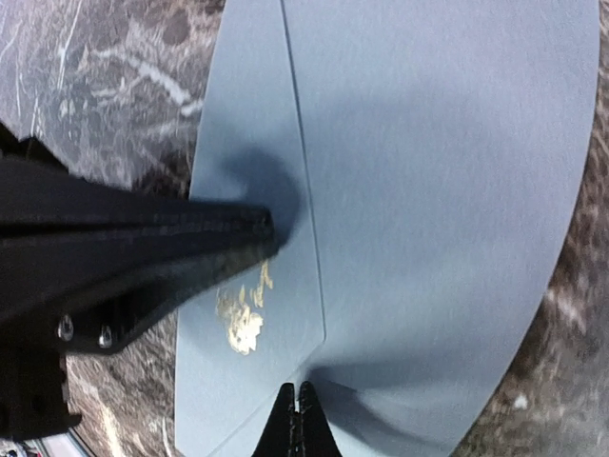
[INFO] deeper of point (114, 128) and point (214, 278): point (114, 128)
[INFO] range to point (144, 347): 142 mm
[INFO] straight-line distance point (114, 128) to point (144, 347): 106 mm
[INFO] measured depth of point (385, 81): 73 mm
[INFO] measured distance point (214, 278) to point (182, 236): 21 mm
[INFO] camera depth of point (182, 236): 71 mm
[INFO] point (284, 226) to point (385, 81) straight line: 48 mm
